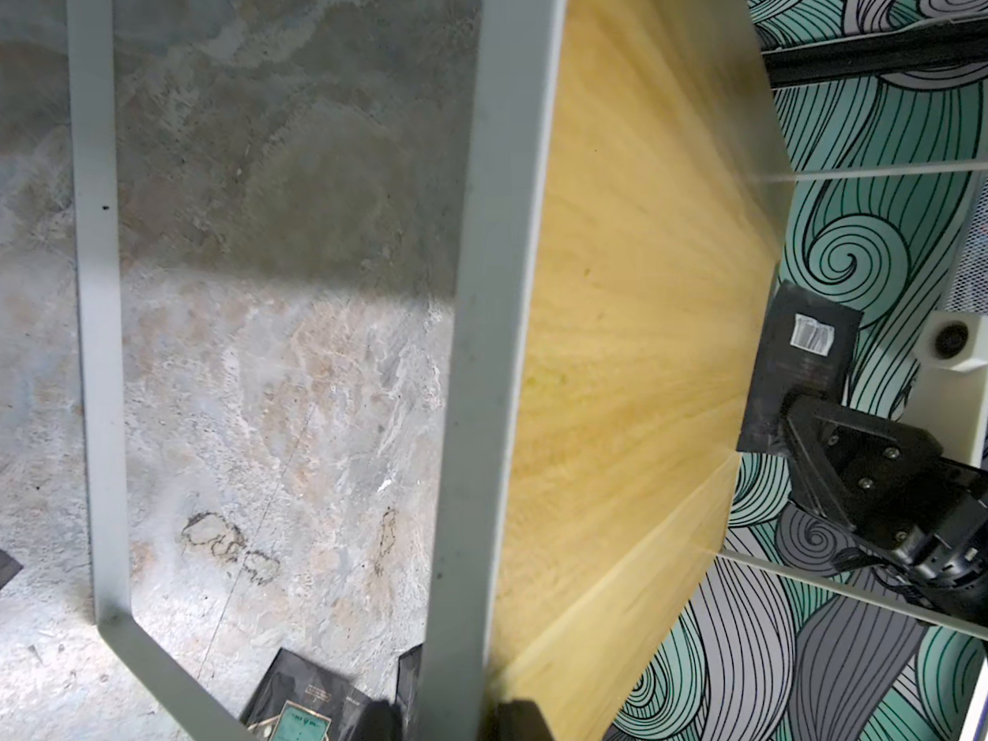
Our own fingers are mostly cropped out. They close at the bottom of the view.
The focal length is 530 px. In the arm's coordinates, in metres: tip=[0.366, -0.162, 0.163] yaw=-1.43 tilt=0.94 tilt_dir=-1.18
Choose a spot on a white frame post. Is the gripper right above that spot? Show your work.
White frame post: pixel (490, 355)
Where the gripper would land: (95, 509)
Error right in the image ≈ 0.000 m
Error up in the image ≈ 0.064 m
Image right, in the arm's axes = (cos(yaw), sin(yaw)) = (cos(-1.43), sin(-1.43)) = (0.140, -0.990)
Image up, in the arm's axes = (-sin(yaw), cos(yaw)) = (0.990, 0.140)
Move = error right × image right + error up × image up = 0.000 × (0.140, -0.990) + 0.064 × (0.990, 0.140) = (0.063, 0.009) m
Goal = tip + move = (0.366, -0.162) + (0.063, 0.009) = (0.429, -0.153) m
Distance to move = √(0.063² + 0.009²) = 0.064 m
Lined up (within 0.02 m)? 0.064 ≥ 0.02, so no
